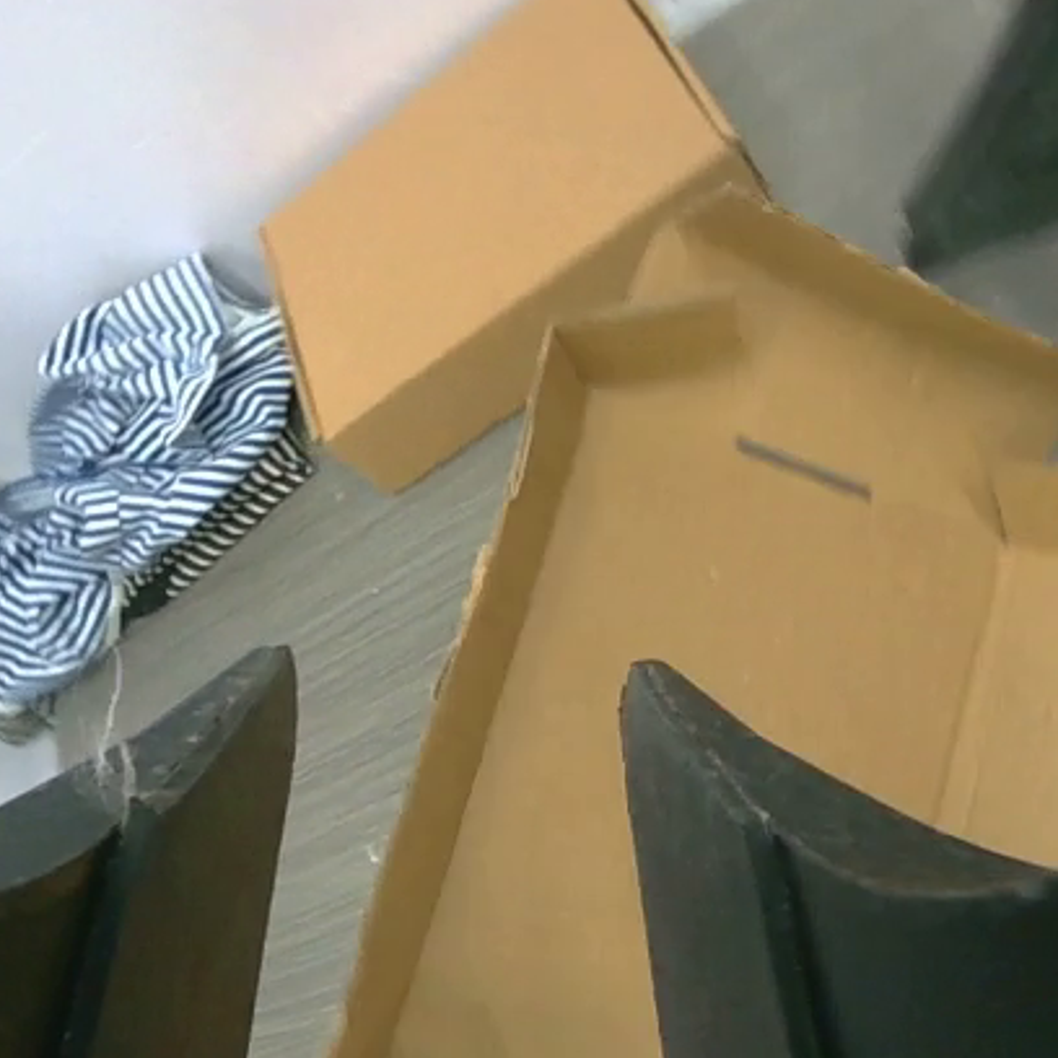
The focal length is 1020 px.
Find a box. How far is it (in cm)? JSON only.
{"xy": [499, 208], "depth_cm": 53.1}
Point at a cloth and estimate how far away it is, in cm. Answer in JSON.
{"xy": [159, 413], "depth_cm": 62.2}
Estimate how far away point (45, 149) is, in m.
0.583
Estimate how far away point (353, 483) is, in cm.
61.4
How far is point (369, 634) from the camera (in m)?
0.573
